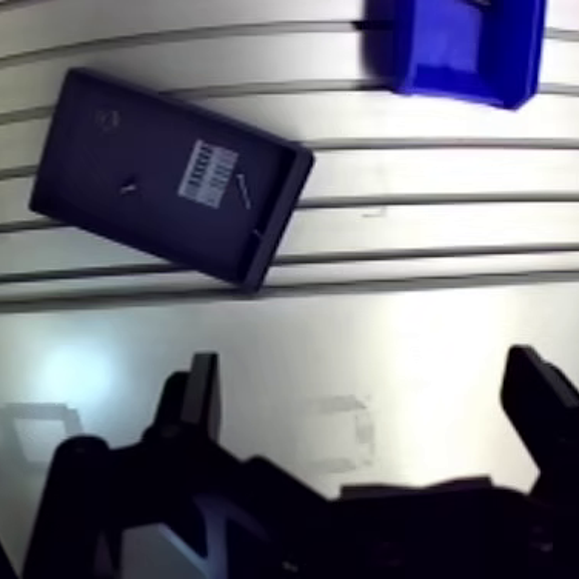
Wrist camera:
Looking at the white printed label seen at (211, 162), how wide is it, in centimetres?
3.6
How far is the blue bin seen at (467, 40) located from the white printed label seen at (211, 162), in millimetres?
238
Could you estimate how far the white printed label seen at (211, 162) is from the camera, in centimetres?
47.9
